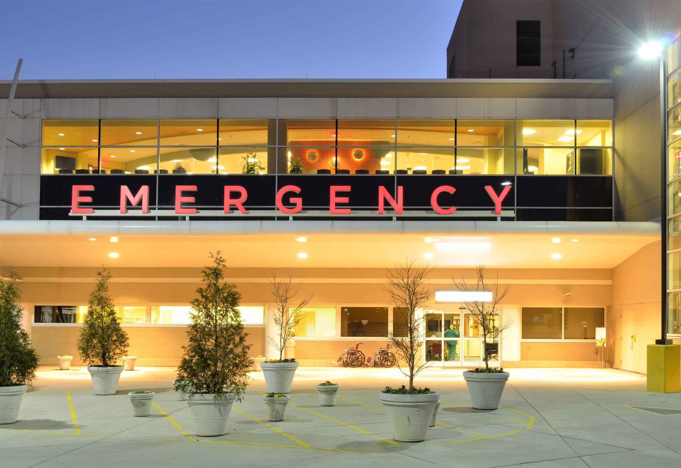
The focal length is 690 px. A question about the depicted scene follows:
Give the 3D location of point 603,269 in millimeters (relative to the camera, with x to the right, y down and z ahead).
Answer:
(11604, 1577, 30453)

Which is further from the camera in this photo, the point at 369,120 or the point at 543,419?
the point at 369,120

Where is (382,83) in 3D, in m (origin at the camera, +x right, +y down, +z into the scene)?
(1.77, -6.36, 29.22)

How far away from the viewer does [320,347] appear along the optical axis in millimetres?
30719

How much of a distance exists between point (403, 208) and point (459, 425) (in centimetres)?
1457

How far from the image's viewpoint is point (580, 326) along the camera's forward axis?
102ft

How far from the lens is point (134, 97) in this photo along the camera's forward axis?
30156 mm

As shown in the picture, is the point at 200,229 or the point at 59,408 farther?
the point at 200,229

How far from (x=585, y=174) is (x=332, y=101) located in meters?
11.2

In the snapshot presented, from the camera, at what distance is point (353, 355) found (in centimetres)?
3030

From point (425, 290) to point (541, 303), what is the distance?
5216mm

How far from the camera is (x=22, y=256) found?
96.4 feet

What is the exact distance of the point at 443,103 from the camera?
98.3 ft

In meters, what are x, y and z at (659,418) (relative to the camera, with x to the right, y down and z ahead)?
(7.22, 4.18, 15.64)

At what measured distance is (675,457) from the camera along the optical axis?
37.7ft

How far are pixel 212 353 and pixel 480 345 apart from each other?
1925 centimetres

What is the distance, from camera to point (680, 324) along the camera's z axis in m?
23.0

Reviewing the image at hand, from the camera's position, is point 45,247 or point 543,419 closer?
point 543,419

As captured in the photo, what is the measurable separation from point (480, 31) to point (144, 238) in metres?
24.8

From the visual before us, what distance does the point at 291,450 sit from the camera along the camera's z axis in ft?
40.1

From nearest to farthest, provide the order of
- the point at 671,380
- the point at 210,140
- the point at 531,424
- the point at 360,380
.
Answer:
the point at 531,424
the point at 671,380
the point at 360,380
the point at 210,140

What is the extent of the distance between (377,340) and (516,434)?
17.1 metres

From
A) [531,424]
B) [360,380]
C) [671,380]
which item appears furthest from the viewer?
[360,380]
